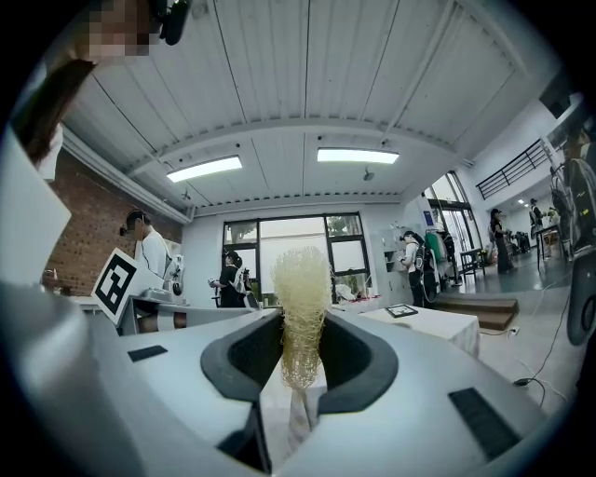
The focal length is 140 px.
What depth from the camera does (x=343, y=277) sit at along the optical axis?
3102mm

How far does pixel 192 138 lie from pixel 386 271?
3866mm

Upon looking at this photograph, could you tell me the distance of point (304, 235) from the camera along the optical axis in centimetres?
335.8

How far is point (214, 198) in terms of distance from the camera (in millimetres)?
2888

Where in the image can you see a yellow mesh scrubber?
[299,279]

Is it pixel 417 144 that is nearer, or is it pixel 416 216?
pixel 417 144

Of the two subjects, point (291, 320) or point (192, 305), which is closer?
point (291, 320)

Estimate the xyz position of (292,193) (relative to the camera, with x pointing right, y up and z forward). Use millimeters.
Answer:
(-162, 991, 3083)

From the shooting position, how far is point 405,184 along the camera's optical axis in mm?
2880

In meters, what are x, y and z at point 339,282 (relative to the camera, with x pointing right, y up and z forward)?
(0.898, -1.039, 3.066)

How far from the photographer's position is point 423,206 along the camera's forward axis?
10.739 ft

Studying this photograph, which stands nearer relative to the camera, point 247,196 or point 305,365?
point 305,365

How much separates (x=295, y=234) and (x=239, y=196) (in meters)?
1.564

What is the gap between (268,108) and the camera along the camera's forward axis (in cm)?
127.9

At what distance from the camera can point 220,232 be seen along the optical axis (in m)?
3.065

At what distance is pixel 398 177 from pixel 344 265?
2374 mm

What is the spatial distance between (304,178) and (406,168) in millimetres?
2149

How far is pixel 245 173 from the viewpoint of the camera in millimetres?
2308
